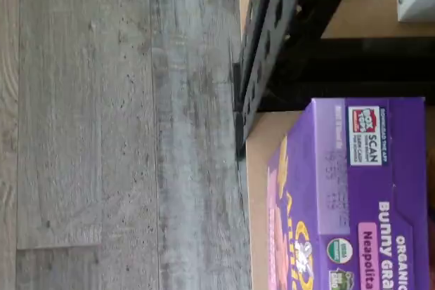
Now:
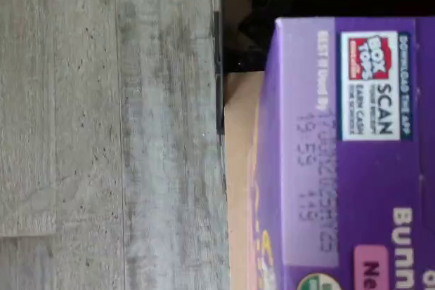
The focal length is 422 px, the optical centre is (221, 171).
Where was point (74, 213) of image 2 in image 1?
[116, 227]
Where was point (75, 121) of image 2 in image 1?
[118, 150]
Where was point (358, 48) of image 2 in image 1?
[358, 115]
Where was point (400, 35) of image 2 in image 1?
[380, 108]
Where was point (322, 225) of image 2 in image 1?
[340, 212]
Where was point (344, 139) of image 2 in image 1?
[351, 164]
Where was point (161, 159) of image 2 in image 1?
[189, 182]
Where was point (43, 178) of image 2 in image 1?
[91, 197]
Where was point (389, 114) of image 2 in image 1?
[375, 151]
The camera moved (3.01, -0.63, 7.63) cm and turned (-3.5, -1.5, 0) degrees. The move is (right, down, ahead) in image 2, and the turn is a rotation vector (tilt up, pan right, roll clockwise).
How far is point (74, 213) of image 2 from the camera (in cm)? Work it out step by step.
In image 1: (116, 227)
Lens distortion: small
With the camera's turn undone = (116, 227) rotated by (3.5, 1.5, 0) degrees = (128, 201)
Disparity in x = 128 - 74 = 54 px
Pixels from centre = 128 - 221 = -93 px
Depth = (focal length × move right - pixels from centre × move ahead) / disparity = (422 × 3.01 - (-93) × 7.63) / 54 = (1270.22 - (-709.59)) / 54 = 1979.81 / 54 = 36.7 cm
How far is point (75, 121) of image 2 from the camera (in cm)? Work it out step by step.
In image 1: (118, 150)
Lens distortion: small
With the camera's turn undone = (118, 150) rotated by (3.5, 1.5, 0) degrees = (129, 124)
Disparity in x = 129 - 75 = 54 px
Pixels from centre = 129 - 221 = -92 px
Depth = (focal length × move right - pixels from centre × move ahead) / disparity = (422 × 3.01 - (-92) × 7.63) / 54 = (1270.22 - (-701.96)) / 54 = 1972.18 / 54 = 36.5 cm
